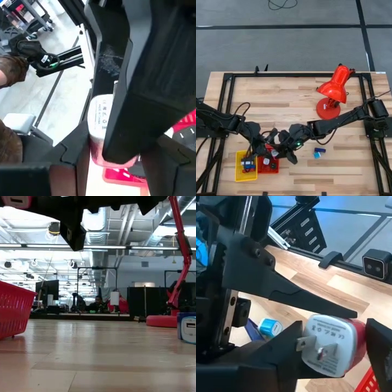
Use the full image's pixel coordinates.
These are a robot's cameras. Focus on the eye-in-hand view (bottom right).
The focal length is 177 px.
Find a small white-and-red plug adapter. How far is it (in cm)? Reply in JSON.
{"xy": [329, 344], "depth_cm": 9.0}
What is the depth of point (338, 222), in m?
2.293
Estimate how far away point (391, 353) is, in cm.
7.3
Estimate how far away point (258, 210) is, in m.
0.139
